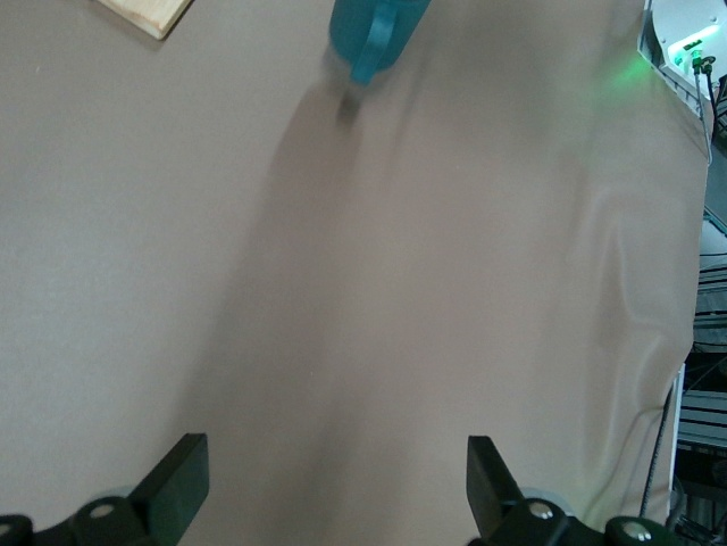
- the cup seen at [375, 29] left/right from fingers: 0.017 metres right.
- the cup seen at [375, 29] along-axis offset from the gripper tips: 0.243 metres.
